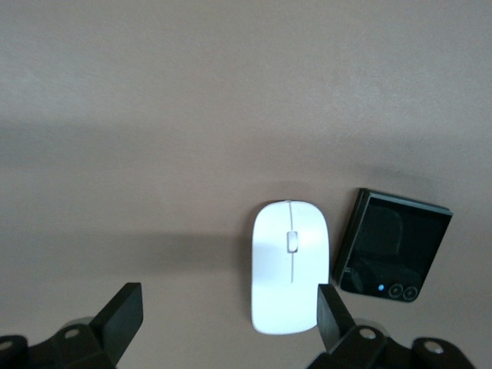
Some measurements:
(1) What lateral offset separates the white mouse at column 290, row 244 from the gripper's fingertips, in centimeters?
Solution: The lateral shift required before the jaws line up with the white mouse at column 290, row 244 is 4.0 centimeters to the right.
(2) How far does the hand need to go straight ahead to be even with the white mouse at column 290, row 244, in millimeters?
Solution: The forward offset of the white mouse at column 290, row 244 from the gripper's fingertips along the gripper's pointing direction is 45 millimeters.
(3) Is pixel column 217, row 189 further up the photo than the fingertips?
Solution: Yes.
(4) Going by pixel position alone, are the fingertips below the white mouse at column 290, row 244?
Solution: Yes.
